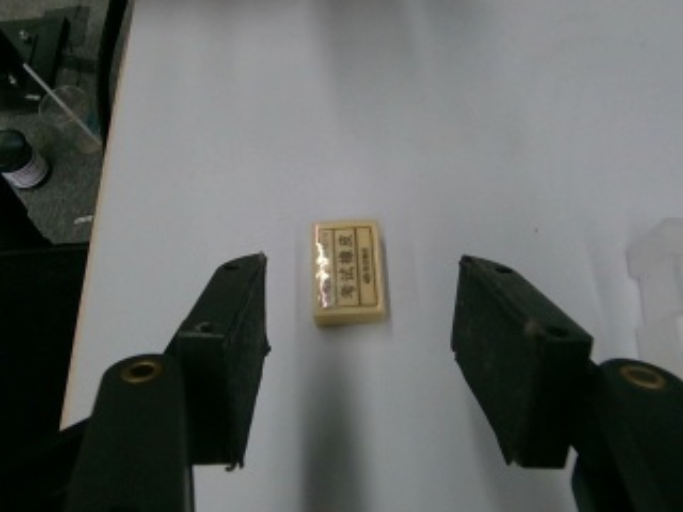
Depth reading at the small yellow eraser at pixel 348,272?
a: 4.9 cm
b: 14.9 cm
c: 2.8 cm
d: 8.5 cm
b
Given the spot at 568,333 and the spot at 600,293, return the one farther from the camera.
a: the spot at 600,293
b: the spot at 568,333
a
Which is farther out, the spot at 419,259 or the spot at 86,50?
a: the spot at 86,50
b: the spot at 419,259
a
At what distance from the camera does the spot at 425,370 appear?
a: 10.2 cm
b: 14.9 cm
b
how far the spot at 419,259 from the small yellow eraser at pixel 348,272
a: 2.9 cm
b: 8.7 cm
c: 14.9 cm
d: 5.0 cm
a
